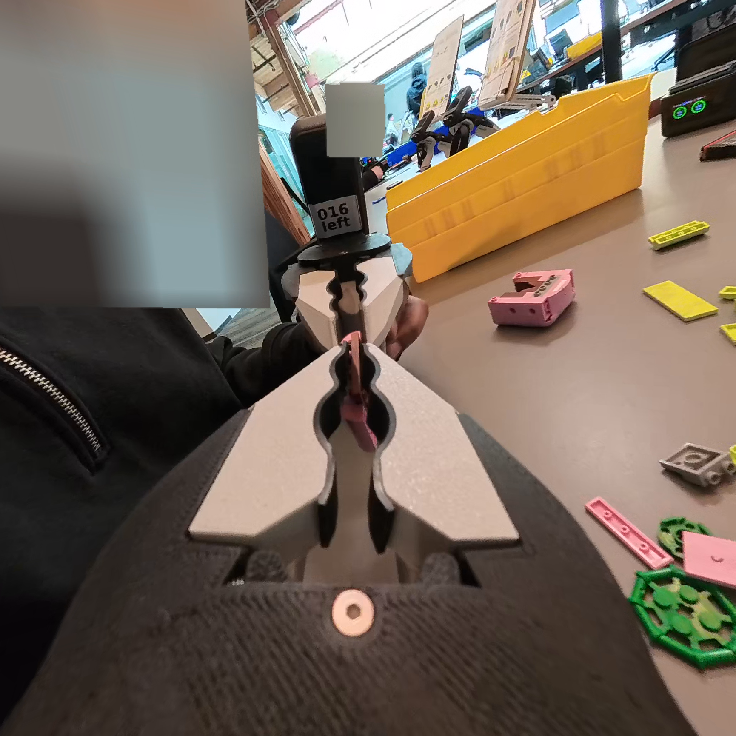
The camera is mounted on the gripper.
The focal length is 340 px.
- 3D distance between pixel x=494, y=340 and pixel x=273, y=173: 179.4 cm
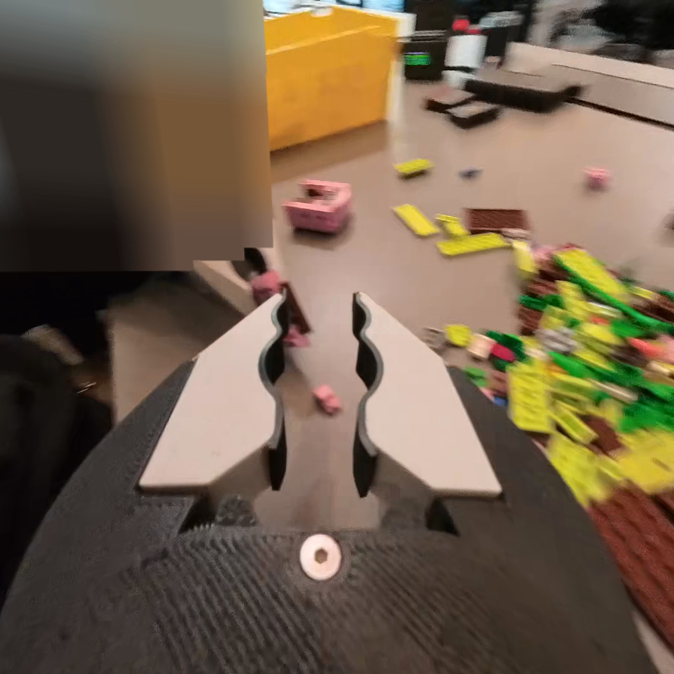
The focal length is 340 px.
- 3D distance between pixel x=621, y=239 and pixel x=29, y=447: 41.8 cm
